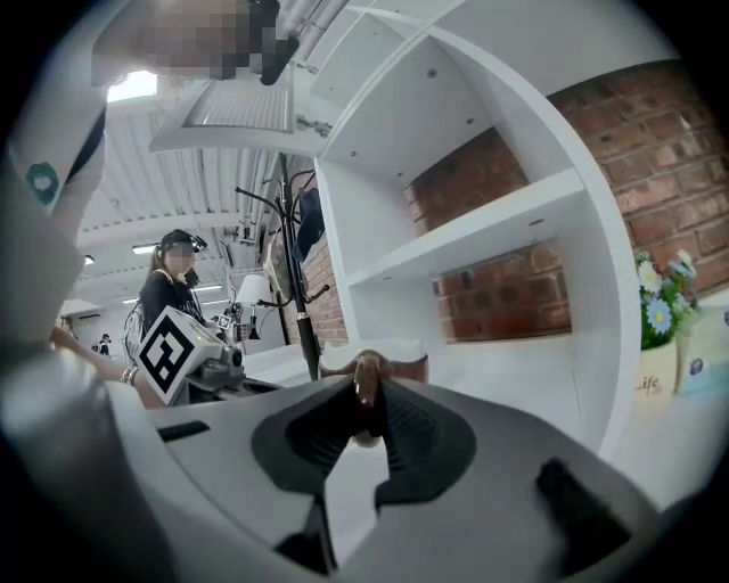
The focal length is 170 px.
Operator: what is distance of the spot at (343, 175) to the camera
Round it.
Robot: ~0.29 m
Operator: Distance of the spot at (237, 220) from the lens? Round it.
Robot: ~2.44 m
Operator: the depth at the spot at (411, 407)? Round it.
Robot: ~0.07 m
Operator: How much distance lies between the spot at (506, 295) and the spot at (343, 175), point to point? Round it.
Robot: ~0.42 m
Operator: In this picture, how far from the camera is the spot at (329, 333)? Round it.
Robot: ~1.08 m
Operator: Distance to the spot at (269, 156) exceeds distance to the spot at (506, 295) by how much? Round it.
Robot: ~0.96 m
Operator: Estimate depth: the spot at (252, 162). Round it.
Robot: ~1.53 m
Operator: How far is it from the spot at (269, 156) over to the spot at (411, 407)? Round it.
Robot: ~2.07 m
